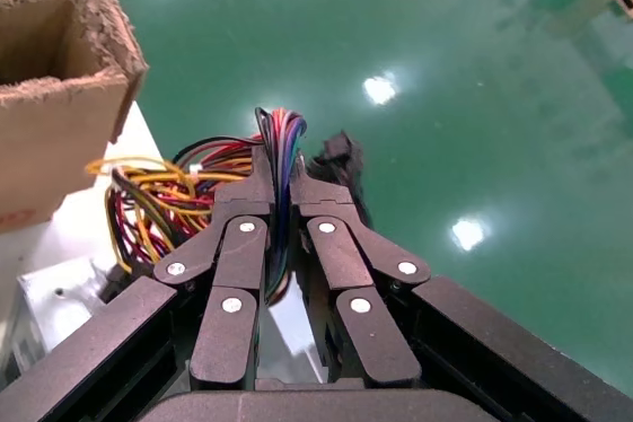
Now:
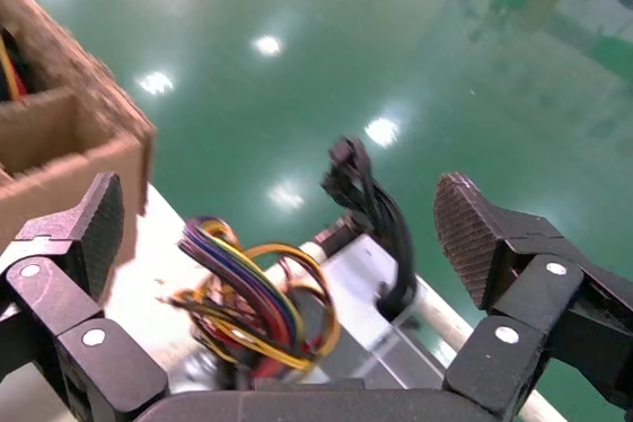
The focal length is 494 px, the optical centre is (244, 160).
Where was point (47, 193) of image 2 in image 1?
[8, 112]
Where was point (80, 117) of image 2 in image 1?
[72, 25]
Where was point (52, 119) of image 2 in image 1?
[40, 18]
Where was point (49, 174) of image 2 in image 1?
[17, 94]
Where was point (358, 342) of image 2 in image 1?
[285, 342]
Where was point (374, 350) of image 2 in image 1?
[298, 353]
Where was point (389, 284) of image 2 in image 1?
hidden
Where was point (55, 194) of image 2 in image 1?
[20, 114]
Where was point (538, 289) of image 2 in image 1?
on the gripper
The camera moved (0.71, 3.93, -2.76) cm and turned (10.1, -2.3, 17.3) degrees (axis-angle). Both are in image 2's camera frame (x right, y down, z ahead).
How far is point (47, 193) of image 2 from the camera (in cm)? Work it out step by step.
Match in image 1: (8, 112)
Lens distortion: small
Corrected for the turn = (8, 112) rotated by (-10.1, 2.3, -17.3) degrees = (39, 267)
Disparity in y = 267 - 193 = 74 px
Pixels from centre = 267 - 160 = 107 px
Depth = (focal length * move down - pixels from centre * move ahead) / disparity = (494 * 3.93 - 107 * (-2.76)) / 74 = (1941.42 - (-295.32)) / 74 = 2236.74 / 74 = 30.2 cm
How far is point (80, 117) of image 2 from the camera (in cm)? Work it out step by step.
Match in image 1: (72, 25)
Lens distortion: small
Corrected for the turn = (72, 25) rotated by (-10.1, 2.3, -17.3) degrees = (79, 167)
Disparity in y = 167 - 117 = 50 px
Pixels from centre = 167 - 160 = 7 px
Depth = (focal length * move down - pixels from centre * move ahead) / disparity = (494 * 3.93 - 7 * (-2.76)) / 50 = (1941.42 - (-19.32)) / 50 = 1960.74 / 50 = 39.2 cm
